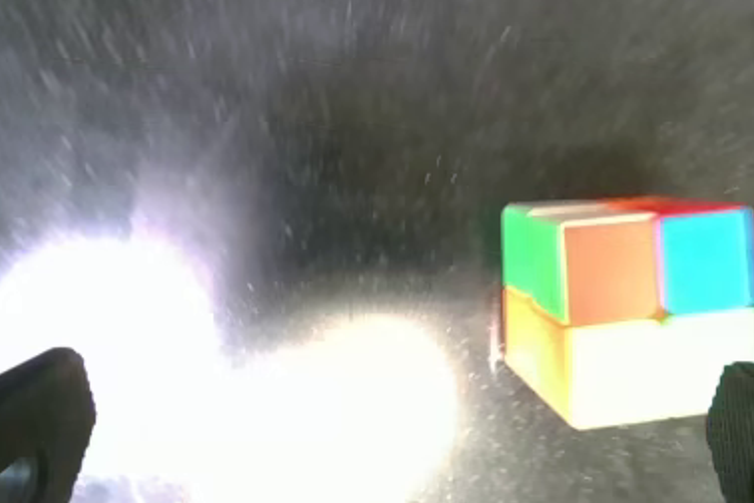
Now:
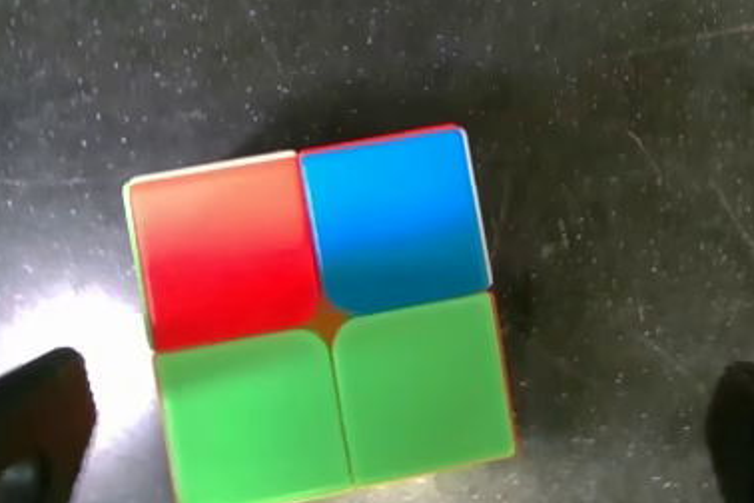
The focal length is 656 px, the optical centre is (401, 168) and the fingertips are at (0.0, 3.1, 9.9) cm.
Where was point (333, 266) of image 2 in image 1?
[669, 284]
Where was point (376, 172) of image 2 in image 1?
[698, 231]
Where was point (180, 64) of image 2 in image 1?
[496, 129]
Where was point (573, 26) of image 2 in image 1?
[751, 125]
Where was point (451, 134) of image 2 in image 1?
[740, 211]
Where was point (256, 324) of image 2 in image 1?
[625, 314]
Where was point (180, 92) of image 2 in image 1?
[495, 148]
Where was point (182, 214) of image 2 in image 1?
[590, 246]
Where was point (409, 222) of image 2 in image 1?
[713, 262]
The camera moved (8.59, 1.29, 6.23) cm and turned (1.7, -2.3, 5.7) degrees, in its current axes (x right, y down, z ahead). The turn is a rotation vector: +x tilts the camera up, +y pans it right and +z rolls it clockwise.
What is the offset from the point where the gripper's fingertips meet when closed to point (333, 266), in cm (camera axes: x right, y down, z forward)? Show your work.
Match in image 1: (669, 284)
Lens distortion: small
Corrected for the turn = (669, 284) rotated by (-1.7, 2.3, -5.7) degrees = (713, 277)
Parallax in x = 713 - 333 = 380 px
Pixels from centre = 713 - 401 = 312 px
Depth = (focal length × move right - pixels from centre × move ahead) / parallax = (656 × 8.59 - 312 × 6.23) / 380 = (5635.04 - 1943.76) / 380 = 3691.28 / 380 = 9.7 cm
Right of the camera = (x - centre x) × depth / focal length = (333 - 401) × 9.7 / 656 = -1.0 cm
Down from the camera = (y - centre y) × depth / focal length = (266 - 168) × 9.7 / 656 = 1.4 cm
From the fingertips = (right, down, depth) - fingertips = (-1.0, 1.4, 9.7) - (0.0, 3.1, 9.9) = (-1.0, -1.7, -0.2) cm
Between the fingers? maybe
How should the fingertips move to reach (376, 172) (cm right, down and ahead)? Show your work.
Match in image 1: (698, 231)
Lens distortion: small
Corrected for the turn = (698, 231) rotated by (-1.7, 2.3, -5.7) degrees = (737, 220)
Parallax in x = 737 - 376 = 361 px
Pixels from centre = 737 - 401 = 336 px
Depth = (focal length × move right - pixels from centre × move ahead) / parallax = (656 × 8.59 - 336 × 6.23) / 361 = (5635.04 - 2093.28) / 361 = 3541.76 / 361 = 9.8 cm
Right of the camera = (x - centre x) × depth / focal length = (376 - 401) × 9.8 / 656 = -0.4 cm
Down from the camera = (y - centre y) × depth / focal length = (172 - 168) × 9.8 / 656 = 0.1 cm
From the fingertips = (right, down, depth) - fingertips = (-0.4, 0.1, 9.8) - (0.0, 3.1, 9.9) = (-0.4, -3.0, -0.1) cm
Between the fingers? no
